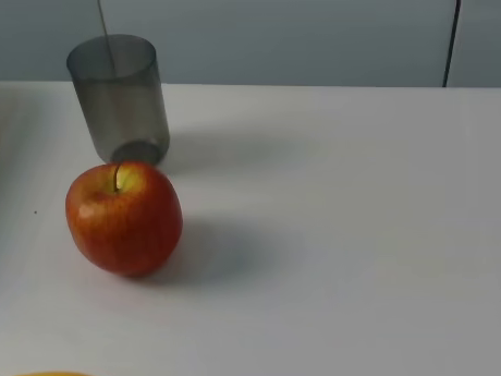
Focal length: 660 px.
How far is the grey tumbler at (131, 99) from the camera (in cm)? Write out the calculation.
Real span: about 6.3 cm
Endpoints: (81, 108), (161, 94)
Span in the image = sqrt((161 - 81)^2 + (108 - 94)^2) = 81 px
Distance = focal length * real span / span in the image = 660 * 6.3 / 81 = 51.3 cm
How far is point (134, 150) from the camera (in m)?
0.558
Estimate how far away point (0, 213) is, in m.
0.529
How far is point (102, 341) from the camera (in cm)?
45.1
